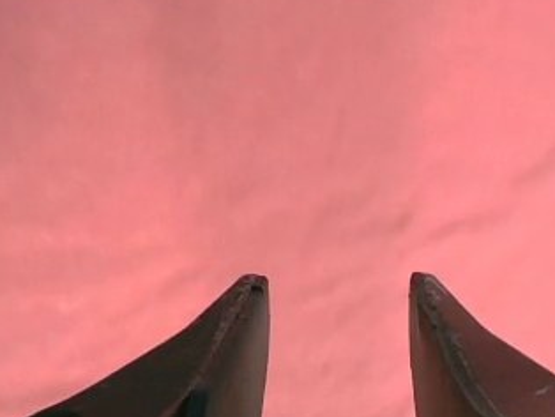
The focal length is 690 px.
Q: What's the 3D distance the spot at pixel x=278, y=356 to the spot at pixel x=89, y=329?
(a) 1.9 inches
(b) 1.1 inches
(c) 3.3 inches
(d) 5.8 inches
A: (c) 3.3 inches
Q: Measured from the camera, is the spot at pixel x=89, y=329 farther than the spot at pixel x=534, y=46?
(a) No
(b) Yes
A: (a) No
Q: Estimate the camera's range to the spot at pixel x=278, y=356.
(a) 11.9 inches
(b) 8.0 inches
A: (a) 11.9 inches
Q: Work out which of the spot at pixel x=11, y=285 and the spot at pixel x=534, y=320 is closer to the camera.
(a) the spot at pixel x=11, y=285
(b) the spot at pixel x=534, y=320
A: (a) the spot at pixel x=11, y=285
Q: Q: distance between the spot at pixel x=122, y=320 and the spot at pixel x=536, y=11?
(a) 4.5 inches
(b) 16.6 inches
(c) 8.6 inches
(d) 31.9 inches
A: (c) 8.6 inches
